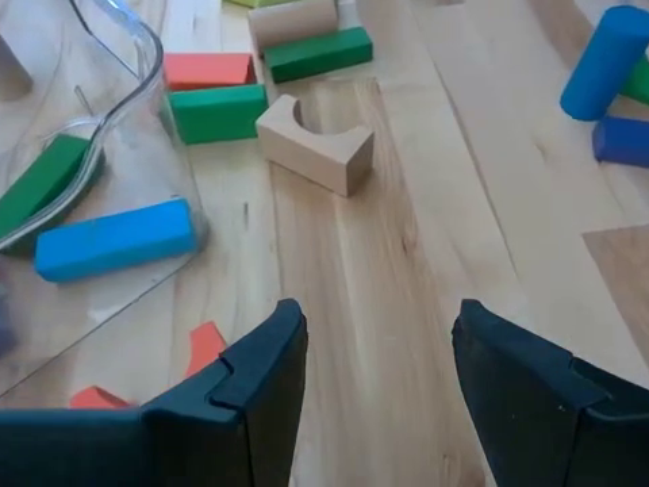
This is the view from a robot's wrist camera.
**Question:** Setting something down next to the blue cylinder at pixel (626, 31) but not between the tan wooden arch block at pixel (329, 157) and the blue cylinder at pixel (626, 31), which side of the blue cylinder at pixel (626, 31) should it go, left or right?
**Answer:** right

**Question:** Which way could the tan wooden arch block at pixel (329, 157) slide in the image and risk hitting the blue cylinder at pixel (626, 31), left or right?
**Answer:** right

